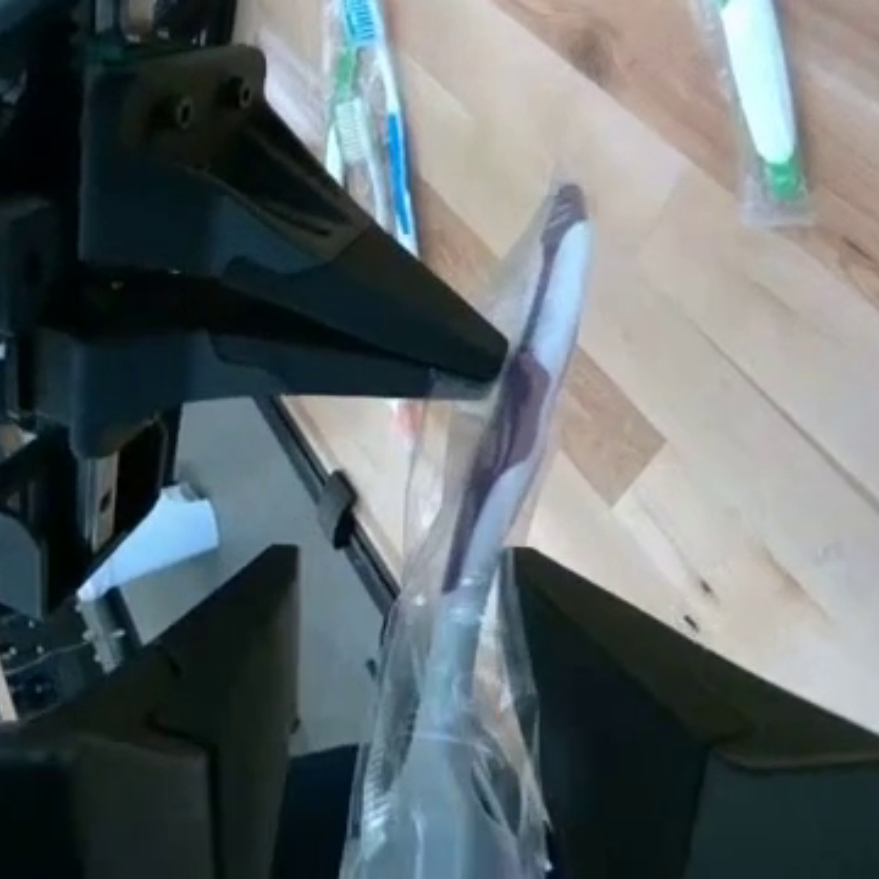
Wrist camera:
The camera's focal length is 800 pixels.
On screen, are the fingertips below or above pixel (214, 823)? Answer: The fingertips appear above pixel (214, 823) in the photo.
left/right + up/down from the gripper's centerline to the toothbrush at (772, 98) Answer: 4.9 inches right and 2.7 inches up to line up with the toothbrush at (772, 98).
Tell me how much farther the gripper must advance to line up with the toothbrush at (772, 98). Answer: 6.5 inches along the approach axis.
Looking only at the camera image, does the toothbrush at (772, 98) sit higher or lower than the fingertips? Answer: In the camera image, the toothbrush at (772, 98) appears higher than the fingertips.
